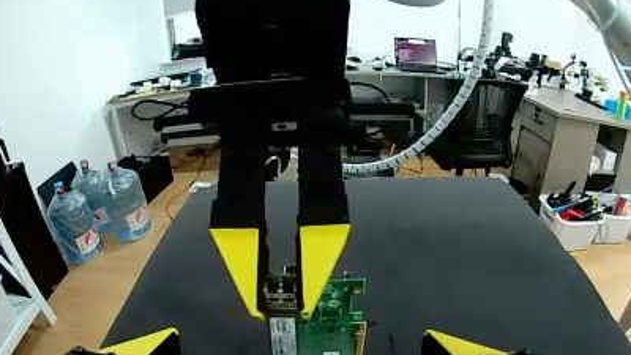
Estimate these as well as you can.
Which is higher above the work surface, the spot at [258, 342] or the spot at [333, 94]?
The spot at [333, 94].
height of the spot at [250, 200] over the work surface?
225 millimeters.
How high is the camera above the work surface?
304 millimeters.
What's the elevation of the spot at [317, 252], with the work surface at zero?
207 millimeters.
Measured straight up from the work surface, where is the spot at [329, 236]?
212 millimeters.
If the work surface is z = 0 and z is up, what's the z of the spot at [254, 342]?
0 millimeters.
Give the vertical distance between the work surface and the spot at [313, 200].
224 millimeters.
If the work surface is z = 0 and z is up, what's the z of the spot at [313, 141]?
247 millimeters.
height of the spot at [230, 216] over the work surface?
220 millimeters.
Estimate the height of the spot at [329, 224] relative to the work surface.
216 millimeters.
